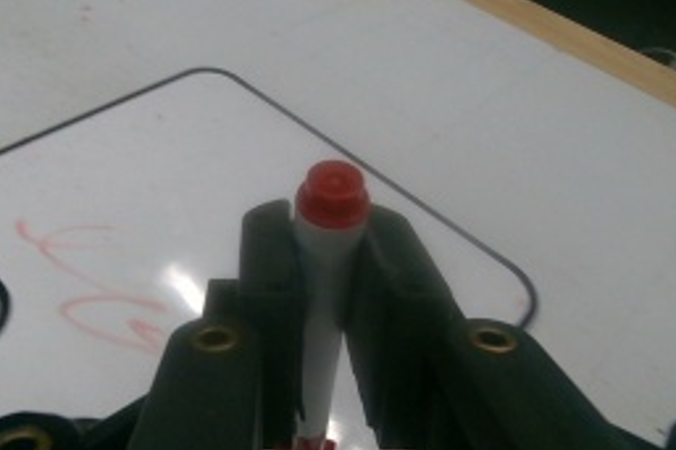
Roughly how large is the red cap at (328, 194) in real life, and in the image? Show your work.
Actual size ≈ 1.1 cm
Edge pixels: (298, 194), (366, 194)
Size in the image = 366 - 298 = 68 px
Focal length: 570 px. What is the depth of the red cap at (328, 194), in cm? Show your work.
Depth = focal length · actual size / size in the image = 570 · 1.1 / 68 = 9.2 cm
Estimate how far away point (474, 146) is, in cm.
29.5
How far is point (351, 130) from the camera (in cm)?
29.1
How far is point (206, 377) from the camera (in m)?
0.067
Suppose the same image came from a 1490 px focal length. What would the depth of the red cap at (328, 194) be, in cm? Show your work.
Depth = focal length · actual size / size in the image = 1490 · 1.1 / 68 = 24.1 cm
